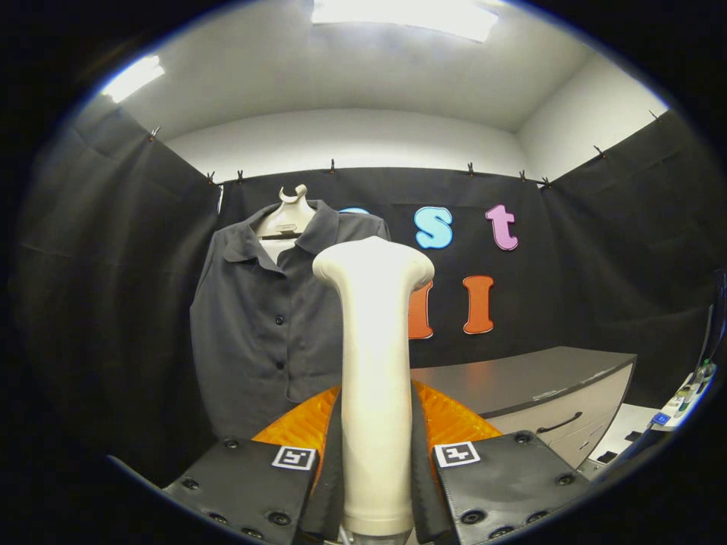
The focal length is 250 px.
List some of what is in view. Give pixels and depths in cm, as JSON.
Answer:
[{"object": "shirt", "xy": [265, 325], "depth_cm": 44.3}, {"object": "steamer", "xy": [375, 363], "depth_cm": 11.1}]

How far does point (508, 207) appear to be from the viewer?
121.8cm

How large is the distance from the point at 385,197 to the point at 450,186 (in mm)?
389

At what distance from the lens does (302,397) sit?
0.39 metres

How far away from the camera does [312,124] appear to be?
6.234 feet

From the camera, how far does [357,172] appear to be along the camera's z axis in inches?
50.90

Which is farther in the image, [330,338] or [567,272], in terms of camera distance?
[567,272]

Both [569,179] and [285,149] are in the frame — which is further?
[285,149]

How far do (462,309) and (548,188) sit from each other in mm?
1128

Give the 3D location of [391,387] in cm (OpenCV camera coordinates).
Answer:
(1.3, 6.1, 10.3)

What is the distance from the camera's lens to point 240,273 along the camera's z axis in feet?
1.57

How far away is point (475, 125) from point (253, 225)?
2.63m

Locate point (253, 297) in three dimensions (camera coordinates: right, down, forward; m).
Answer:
(-0.222, 0.054, 0.463)

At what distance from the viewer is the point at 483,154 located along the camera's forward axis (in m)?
1.87

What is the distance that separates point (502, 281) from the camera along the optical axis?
1126 millimetres

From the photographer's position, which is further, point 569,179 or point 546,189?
point 546,189

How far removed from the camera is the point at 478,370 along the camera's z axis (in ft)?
1.70

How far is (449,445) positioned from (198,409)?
127.4cm
